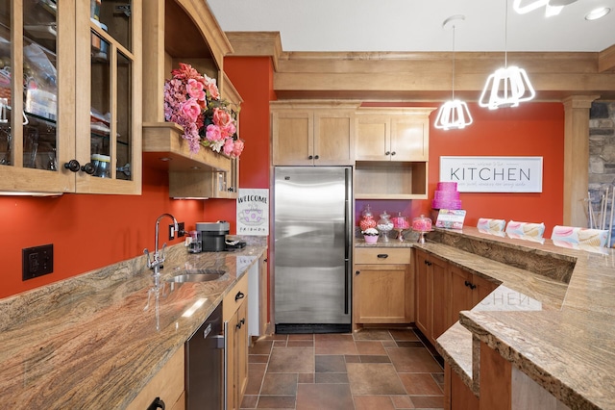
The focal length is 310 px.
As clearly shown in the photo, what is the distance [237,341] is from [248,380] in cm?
74

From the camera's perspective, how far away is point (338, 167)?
3.27 meters

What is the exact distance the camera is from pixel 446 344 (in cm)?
133

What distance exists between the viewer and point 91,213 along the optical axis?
5.13 feet

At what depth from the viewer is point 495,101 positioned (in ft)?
7.86

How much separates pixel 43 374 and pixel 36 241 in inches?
26.4

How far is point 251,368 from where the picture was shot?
2598mm

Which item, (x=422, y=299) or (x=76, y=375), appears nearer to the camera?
(x=76, y=375)

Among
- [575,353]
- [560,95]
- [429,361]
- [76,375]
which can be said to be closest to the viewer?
[575,353]

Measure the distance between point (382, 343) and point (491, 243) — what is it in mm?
1399

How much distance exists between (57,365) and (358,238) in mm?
3335

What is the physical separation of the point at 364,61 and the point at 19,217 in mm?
3551

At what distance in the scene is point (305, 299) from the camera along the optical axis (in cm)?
329

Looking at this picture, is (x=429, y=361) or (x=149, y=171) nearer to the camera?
(x=149, y=171)

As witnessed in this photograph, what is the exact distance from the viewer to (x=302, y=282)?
10.8ft

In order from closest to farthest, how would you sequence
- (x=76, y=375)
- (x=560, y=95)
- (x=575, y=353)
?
1. (x=575, y=353)
2. (x=76, y=375)
3. (x=560, y=95)

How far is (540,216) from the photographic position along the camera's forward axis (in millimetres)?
4199

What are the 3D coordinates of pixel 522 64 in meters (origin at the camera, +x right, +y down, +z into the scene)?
(2.57, -1.68, 3.71)

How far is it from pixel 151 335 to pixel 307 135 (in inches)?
105

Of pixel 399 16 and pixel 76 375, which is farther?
pixel 399 16

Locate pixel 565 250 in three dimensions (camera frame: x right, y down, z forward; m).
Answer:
(1.68, 0.30, 2.02)

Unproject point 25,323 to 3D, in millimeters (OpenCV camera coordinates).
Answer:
(-1014, 427, 1112)

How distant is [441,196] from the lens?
3.97 metres
